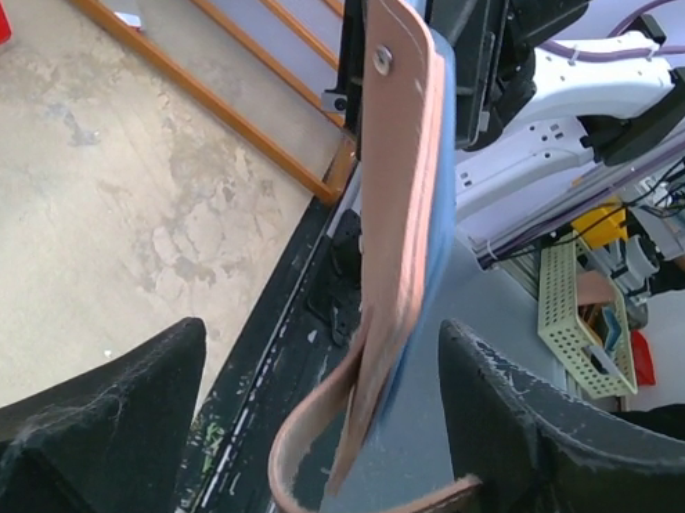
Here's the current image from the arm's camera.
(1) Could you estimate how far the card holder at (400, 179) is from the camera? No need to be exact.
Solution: Around 12 cm.
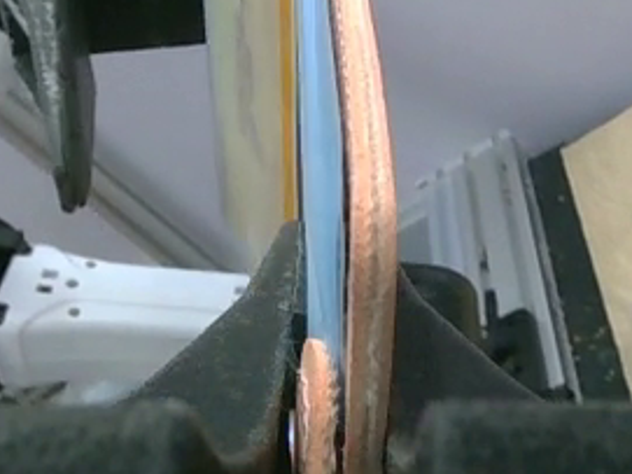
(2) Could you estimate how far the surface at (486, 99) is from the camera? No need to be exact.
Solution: Around 75 cm.
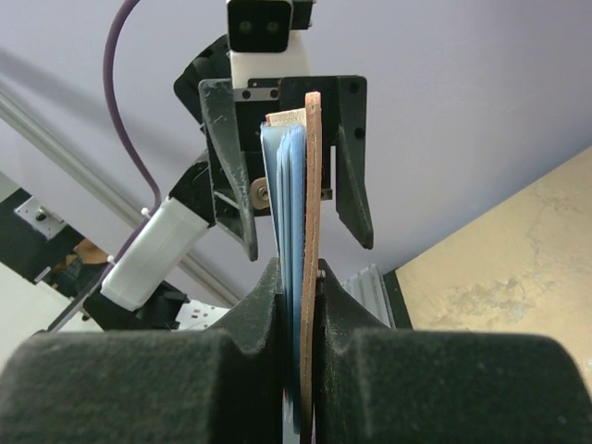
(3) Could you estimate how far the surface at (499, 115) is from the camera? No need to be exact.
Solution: Around 63 cm.
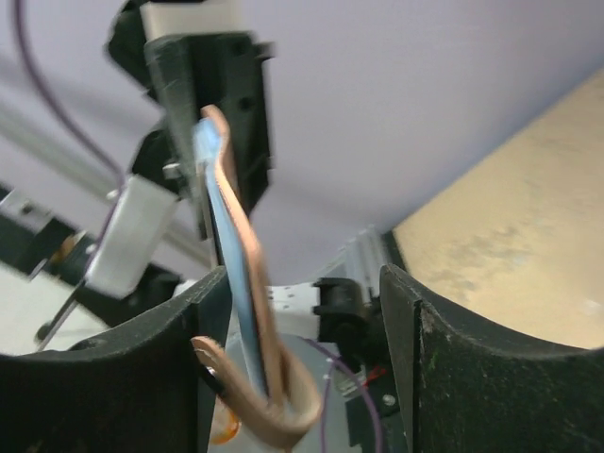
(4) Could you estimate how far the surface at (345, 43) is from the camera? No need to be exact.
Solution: Around 59 cm.
